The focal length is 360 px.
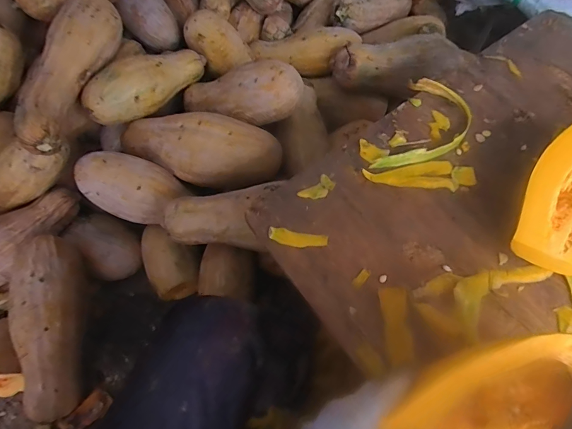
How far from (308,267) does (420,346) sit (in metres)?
0.168

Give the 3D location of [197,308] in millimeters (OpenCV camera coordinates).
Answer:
(-92, 97, 370)

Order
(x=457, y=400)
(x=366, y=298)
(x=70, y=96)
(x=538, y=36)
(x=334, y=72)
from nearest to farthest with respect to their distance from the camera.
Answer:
1. (x=457, y=400)
2. (x=366, y=298)
3. (x=538, y=36)
4. (x=70, y=96)
5. (x=334, y=72)

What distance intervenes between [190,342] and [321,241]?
0.747 ft

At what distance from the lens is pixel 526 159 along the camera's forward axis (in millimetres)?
548

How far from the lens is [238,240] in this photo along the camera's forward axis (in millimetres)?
674

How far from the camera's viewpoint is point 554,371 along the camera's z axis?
1.200 feet

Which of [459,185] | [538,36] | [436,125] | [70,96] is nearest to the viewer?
[459,185]

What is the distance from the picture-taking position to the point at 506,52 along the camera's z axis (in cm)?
65.5

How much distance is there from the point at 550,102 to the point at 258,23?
2.561 feet

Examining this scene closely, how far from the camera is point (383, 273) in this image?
478mm

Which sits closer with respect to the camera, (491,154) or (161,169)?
(491,154)

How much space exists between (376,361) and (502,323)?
0.165m

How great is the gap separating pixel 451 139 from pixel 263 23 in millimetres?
718

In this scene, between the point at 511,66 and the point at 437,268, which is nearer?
the point at 437,268

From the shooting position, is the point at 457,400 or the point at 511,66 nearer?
the point at 457,400

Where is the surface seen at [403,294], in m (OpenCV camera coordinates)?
(0.152, 0.104, 0.464)

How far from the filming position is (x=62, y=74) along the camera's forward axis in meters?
0.721

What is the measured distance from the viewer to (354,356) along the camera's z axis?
436 mm

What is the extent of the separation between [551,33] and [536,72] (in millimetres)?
118

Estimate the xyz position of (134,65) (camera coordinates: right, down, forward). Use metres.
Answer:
(-0.334, -0.328, 0.788)

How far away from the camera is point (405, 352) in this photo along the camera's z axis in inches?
17.00

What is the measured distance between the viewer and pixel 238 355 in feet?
1.168
